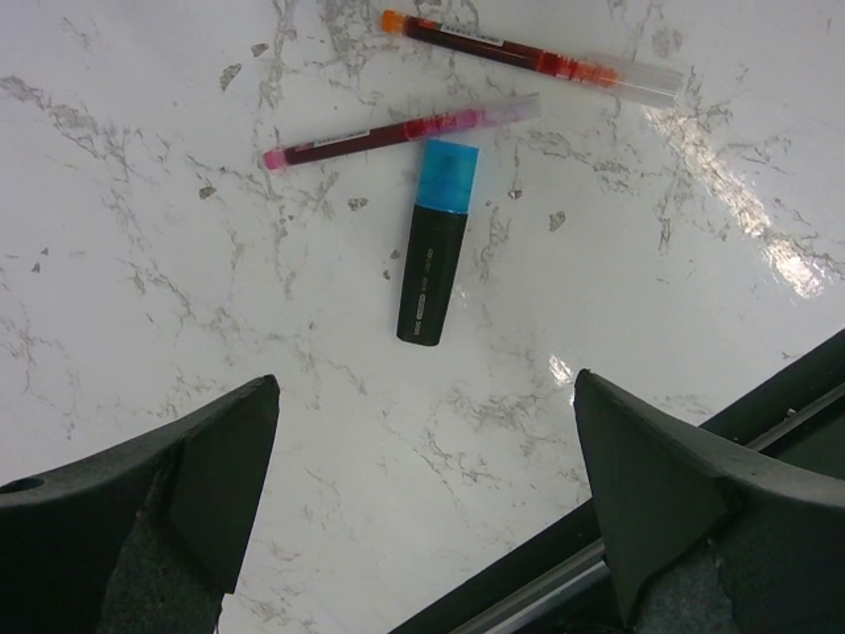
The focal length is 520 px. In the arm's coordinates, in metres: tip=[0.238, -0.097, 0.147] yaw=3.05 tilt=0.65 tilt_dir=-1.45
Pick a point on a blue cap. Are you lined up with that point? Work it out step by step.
Blue cap: at (446, 175)
Going straight down, the gripper lands at: (469, 290)
Gap right in the image ~ -0.010 m
Gap up in the image ~ 0.060 m
Image right, in the arm's axes = (cos(yaw), sin(yaw)) = (cos(3.05), sin(3.05)) = (-0.996, 0.091)
Image up, in the arm's axes = (-sin(yaw), cos(yaw)) = (-0.091, -0.996)
Move = gap right * image right + gap up * image up = -0.010 * (-0.996, 0.091) + 0.060 * (-0.091, -0.996) = (0.005, -0.061) m
New position = tip + move = (0.238, -0.097) + (0.005, -0.061) = (0.243, -0.158) m
Length of the move = sqrt(0.005**2 + (-0.061)**2) = 0.061 m
Lined up (within 0.02 m)? 0.061 >= 0.02, so no
